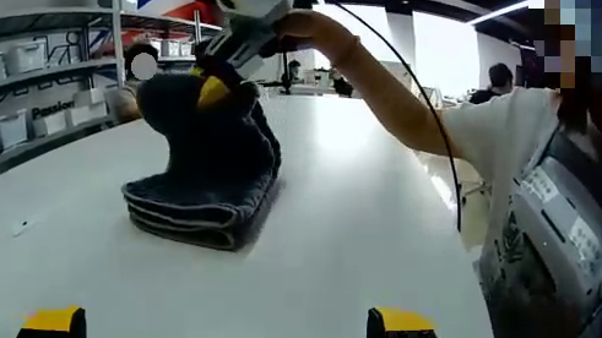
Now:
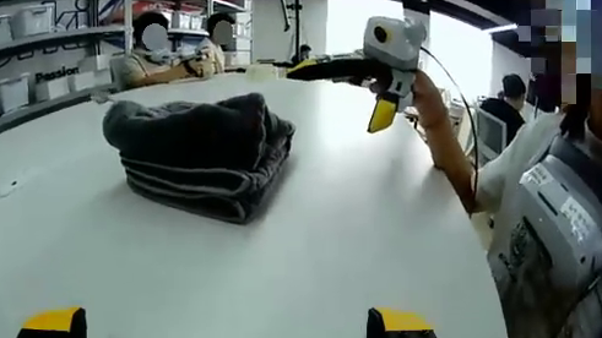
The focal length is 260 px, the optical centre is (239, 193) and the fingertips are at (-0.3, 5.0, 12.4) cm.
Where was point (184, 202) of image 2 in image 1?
[183, 235]
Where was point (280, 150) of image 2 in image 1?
[266, 177]
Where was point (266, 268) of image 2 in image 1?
[259, 286]
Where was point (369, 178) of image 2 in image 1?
[360, 191]
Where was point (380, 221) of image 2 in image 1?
[368, 234]
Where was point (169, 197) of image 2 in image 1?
[169, 231]
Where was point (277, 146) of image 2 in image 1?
[264, 174]
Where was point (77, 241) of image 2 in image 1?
[89, 273]
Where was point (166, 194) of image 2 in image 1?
[165, 228]
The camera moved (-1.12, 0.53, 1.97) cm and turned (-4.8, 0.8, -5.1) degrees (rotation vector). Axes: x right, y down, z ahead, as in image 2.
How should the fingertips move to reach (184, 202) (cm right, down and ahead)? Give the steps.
Match in image 1: (183, 235)
Lens distortion: small
Without the rotation = (183, 235) rotated by (4.8, -0.8, 5.1) degrees = (177, 208)
Disparity in x = 177 - 184 = -7 px, too small to triangulate
Depth ≈ 24.4 cm
Right of the camera = (x - centre x) · depth / focal length = (184 - 239) · 24.4 / 260 = -5.2 cm
Down from the camera = (y - centre y) · depth / focal length = (202 - 193) · 24.4 / 260 = 0.8 cm
From the fingertips = (right, down, depth) - fingertips = (-5.2, 0.8, 24.4) - (-0.3, 5.0, 12.4) = (-4.9, -4.2, 12.0) cm
Between the fingers? no
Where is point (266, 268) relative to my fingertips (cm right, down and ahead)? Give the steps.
Match in image 1: (259, 286)
Lens distortion: small
Without the rotation = (259, 286) rotated by (4.8, -0.8, 5.1) degrees = (248, 263)
Disparity in x = 248 - 266 = -18 px
Pixels from centre = 248 - 239 = 9 px
Depth = (focal length · move right - pixels from centre · move ahead) / disparity = (260 · (-1.12) - 9 · 1.97) / (-18) = (-291.2 - 17.73) / (-18) = -308.93 / (-18) = 17.2 cm
Right of the camera ≈ 1.9 cm
Down from the camera ≈ 5.1 cm
From the fingertips = (right, down, depth) - fingertips = (1.9, 5.1, 17.2) - (-0.3, 5.0, 12.4) = (2.2, 0.1, 4.8) cm
Between the fingers? no
